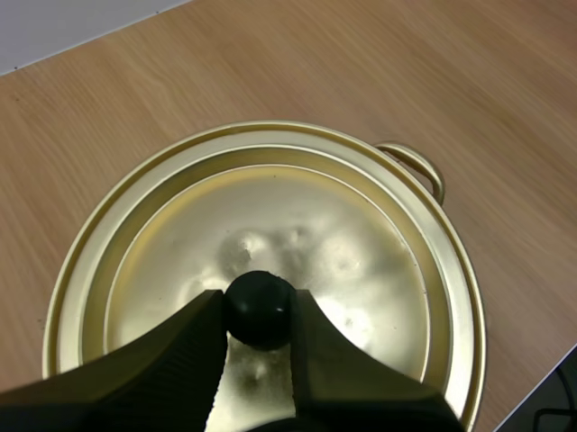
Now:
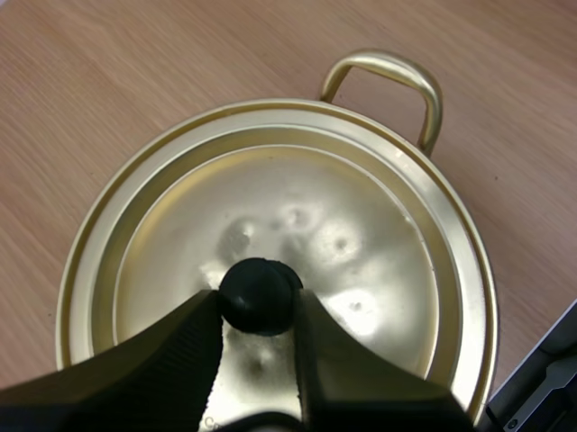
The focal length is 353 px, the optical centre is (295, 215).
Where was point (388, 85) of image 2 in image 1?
hidden
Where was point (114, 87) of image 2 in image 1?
[162, 136]
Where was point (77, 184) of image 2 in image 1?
hidden
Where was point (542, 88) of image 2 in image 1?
[515, 209]
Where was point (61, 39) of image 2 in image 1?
[124, 86]
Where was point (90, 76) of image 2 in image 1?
[143, 121]
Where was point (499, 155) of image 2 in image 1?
[478, 256]
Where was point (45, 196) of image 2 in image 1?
[78, 217]
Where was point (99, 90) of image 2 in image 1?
[148, 135]
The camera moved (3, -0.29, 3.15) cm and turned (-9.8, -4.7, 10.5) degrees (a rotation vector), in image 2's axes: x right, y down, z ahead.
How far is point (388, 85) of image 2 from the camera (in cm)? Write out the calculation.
In image 1: hidden, so can't triangulate
Depth by eye ≈ 23.2 cm
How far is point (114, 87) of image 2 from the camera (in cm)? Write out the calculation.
In image 1: (162, 136)
Lens distortion: small
Without the rotation = (162, 136) rotated by (9.8, 4.7, -10.5) degrees = (171, 97)
Disparity in x = 171 - 114 = 57 px
Pixels from centre = 171 - 295 = -124 px
Depth = (focal length · move right - pixels from centre · move ahead) / disparity = (353 · 3 - (-124) · 3.15) / 57 = (1059 - (-390.6)) / 57 = 1449.6 / 57 = 25.4 cm
